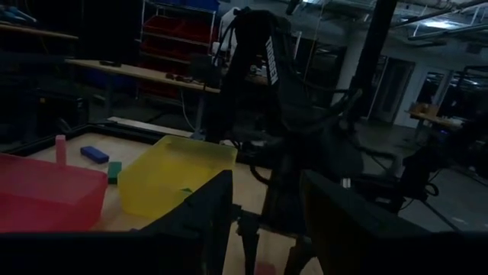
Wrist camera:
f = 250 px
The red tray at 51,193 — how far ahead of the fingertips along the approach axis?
I'd say 24.2 cm.
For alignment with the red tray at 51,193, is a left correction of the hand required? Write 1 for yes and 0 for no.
1
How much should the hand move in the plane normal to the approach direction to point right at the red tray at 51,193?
It's 32.4 cm left and 16.0 cm down in the gripper's frame.
